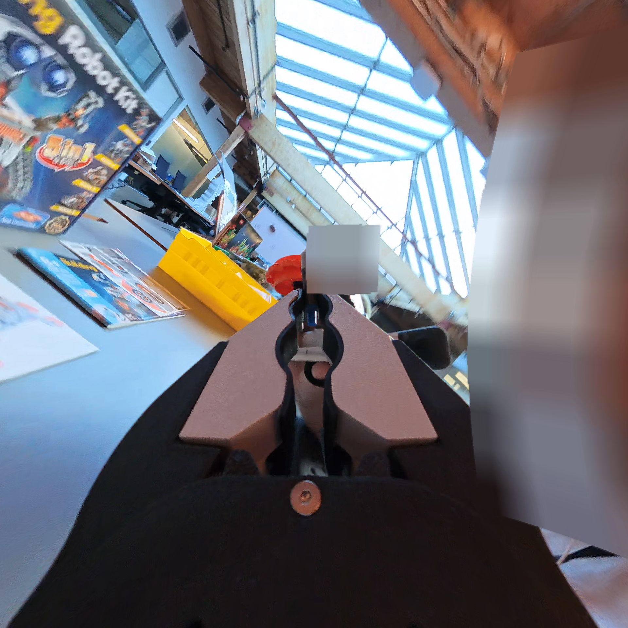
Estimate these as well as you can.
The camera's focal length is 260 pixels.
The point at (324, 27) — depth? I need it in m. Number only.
4.409
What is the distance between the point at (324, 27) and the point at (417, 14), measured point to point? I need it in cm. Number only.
358.5
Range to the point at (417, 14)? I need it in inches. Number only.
77.4
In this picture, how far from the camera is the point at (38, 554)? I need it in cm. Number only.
12.1
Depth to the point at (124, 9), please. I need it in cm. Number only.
382.6
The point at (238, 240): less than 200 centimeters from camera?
Yes.
